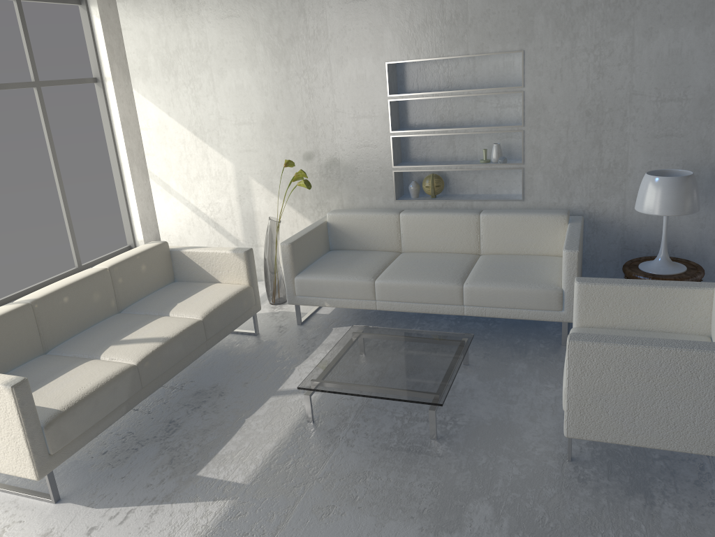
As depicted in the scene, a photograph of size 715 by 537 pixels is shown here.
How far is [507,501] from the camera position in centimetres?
242

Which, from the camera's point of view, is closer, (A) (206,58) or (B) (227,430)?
(B) (227,430)

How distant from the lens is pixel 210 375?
367cm

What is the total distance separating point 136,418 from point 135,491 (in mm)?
647

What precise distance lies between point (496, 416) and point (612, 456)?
56cm

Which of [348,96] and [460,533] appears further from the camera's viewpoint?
[348,96]

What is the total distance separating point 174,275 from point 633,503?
311 cm

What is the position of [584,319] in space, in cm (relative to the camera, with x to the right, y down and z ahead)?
(110, 25, 301)

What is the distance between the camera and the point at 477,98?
438 centimetres

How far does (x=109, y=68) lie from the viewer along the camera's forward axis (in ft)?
19.8

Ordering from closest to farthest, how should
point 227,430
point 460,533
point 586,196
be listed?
point 460,533, point 227,430, point 586,196

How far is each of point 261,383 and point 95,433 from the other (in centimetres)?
96

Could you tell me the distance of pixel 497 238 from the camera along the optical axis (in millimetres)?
4183

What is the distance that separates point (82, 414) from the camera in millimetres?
2728

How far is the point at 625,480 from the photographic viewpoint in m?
2.49

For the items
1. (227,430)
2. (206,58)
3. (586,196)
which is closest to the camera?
(227,430)

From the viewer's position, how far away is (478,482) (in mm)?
2551

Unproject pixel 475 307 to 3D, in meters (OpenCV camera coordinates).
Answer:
(0.72, 0.24, 3.77)

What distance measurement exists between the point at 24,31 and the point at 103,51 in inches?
31.3

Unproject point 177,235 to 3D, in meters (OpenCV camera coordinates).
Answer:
(-1.58, -0.29, 5.44)

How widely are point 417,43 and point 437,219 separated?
1.20m

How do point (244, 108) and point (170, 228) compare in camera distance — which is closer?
point (244, 108)

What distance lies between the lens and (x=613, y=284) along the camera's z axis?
2.92 m
